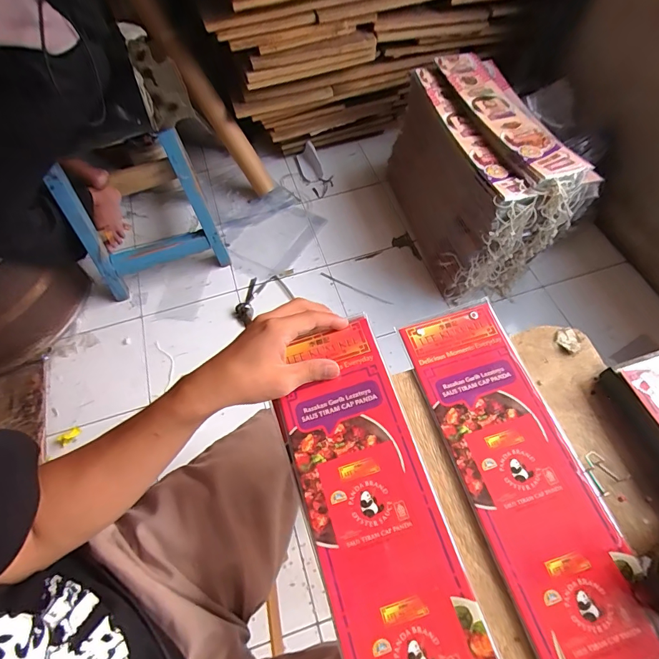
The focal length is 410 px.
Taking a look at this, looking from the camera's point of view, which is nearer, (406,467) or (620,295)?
(406,467)

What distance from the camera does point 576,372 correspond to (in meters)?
0.43

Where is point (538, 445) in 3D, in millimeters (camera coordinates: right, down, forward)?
(202, 112, 393)

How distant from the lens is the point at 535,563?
35.0 cm

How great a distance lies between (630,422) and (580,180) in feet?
2.84

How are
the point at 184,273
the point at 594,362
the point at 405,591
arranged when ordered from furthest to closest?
the point at 184,273 → the point at 594,362 → the point at 405,591

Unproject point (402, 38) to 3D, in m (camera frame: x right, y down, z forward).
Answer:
(0.270, -1.081, 1.514)

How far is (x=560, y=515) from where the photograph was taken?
36.5 centimetres

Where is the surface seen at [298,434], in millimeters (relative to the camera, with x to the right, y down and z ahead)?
(-29, 99, 386)

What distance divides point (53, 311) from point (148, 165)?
2.154 ft

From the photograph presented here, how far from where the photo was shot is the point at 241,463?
50.7cm

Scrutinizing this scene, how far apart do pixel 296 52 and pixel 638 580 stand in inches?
63.44

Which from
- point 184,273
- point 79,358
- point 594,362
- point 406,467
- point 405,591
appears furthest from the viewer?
point 184,273

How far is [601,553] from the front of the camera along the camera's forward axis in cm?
35.1

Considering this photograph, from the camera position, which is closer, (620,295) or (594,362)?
(594,362)

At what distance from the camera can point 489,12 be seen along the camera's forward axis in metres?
1.50

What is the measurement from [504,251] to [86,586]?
1.14m

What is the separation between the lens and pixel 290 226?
1.62 meters

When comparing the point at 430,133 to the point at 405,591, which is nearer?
the point at 405,591

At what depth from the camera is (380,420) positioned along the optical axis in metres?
0.39

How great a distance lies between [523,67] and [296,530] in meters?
1.90

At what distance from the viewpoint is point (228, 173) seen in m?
1.82

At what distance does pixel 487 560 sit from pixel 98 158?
1.79 metres
